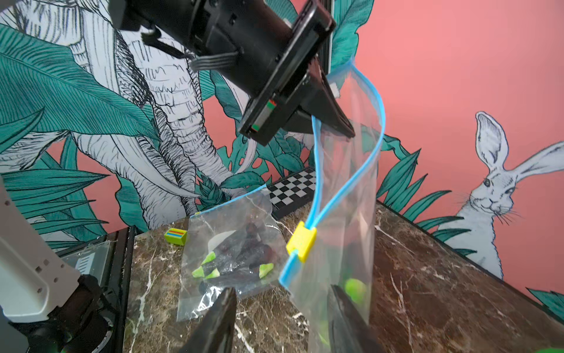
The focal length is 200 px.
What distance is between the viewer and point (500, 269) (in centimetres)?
43.6

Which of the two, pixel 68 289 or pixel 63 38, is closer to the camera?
pixel 68 289

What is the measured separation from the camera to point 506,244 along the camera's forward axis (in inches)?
16.34

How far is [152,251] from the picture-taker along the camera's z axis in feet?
1.784

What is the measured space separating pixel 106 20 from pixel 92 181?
36.6 cm

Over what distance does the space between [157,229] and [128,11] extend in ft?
2.013

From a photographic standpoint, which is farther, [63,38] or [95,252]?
[95,252]

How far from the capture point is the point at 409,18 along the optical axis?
455 mm

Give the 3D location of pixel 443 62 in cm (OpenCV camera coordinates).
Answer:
(35.4, -23.9, 42.5)

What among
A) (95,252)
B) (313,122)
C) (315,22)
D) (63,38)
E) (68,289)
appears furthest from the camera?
(95,252)

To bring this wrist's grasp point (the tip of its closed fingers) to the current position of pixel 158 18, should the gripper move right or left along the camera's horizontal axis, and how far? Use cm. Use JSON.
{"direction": "left", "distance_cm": 7.6}

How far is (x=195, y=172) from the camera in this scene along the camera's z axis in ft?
2.146

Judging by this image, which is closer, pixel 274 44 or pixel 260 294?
pixel 274 44

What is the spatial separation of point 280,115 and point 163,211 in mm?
653

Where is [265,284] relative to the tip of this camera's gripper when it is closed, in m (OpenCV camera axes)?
(-0.031, 0.163, 0.344)

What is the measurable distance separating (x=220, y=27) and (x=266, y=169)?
2.168ft

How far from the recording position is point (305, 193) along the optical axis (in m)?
0.641

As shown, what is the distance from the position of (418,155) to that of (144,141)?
74.6 cm

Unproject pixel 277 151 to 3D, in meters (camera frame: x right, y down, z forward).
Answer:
(-0.007, -0.109, 0.773)

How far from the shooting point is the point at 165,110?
541 mm

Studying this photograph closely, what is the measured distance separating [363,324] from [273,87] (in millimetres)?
133

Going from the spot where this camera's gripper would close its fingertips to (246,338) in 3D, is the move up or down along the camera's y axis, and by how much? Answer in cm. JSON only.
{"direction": "down", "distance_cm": 22.0}

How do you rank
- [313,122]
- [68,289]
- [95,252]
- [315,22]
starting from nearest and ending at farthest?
1. [315,22]
2. [313,122]
3. [68,289]
4. [95,252]

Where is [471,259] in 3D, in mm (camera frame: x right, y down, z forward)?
(468, 176, 478)

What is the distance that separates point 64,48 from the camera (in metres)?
0.410

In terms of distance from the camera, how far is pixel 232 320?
3.43 inches

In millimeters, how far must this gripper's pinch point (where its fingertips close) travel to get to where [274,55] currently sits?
136
